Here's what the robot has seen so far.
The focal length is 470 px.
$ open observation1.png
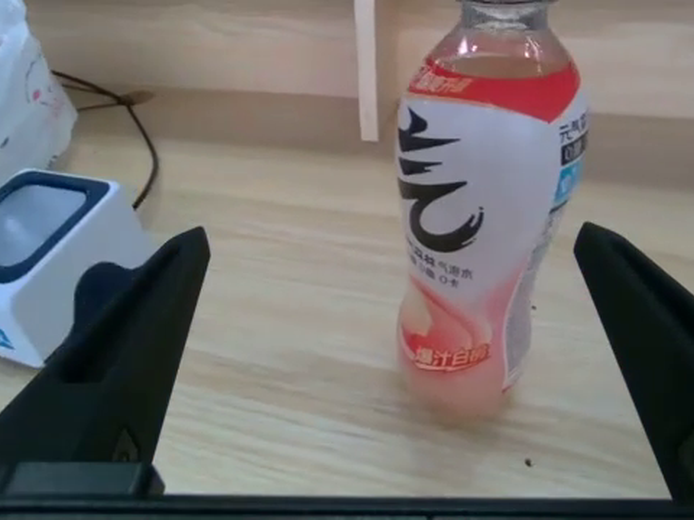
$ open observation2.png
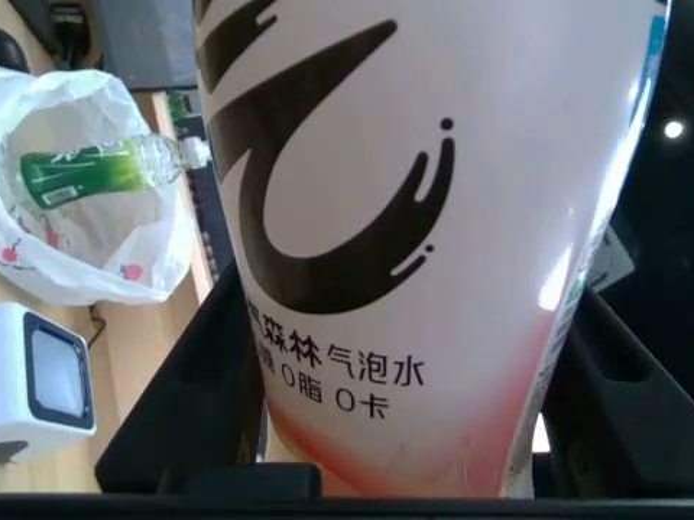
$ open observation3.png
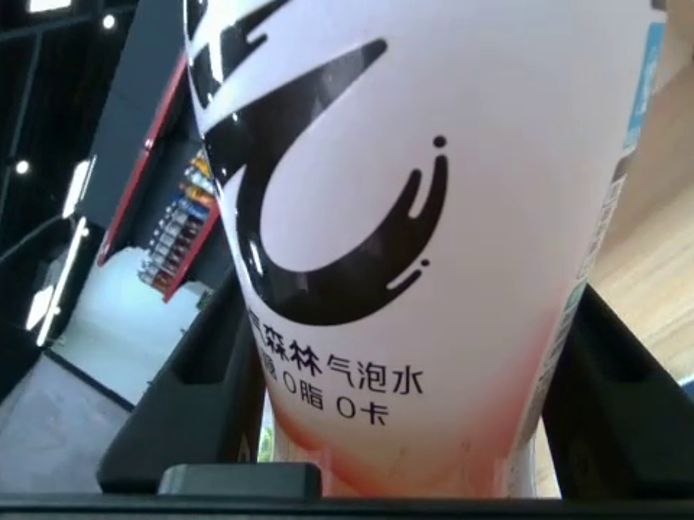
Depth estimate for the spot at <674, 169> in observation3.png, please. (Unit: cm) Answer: Roughly 34.5 centimeters.
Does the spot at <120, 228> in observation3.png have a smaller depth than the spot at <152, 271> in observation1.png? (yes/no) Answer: No.
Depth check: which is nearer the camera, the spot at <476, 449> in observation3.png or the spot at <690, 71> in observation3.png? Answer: The spot at <476, 449> in observation3.png.
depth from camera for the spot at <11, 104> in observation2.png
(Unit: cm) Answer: Roughly 46.9 centimeters.
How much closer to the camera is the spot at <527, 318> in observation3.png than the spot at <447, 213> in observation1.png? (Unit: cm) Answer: 9.2 centimeters.
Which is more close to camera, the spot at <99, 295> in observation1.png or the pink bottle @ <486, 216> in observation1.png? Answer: The pink bottle @ <486, 216> in observation1.png.
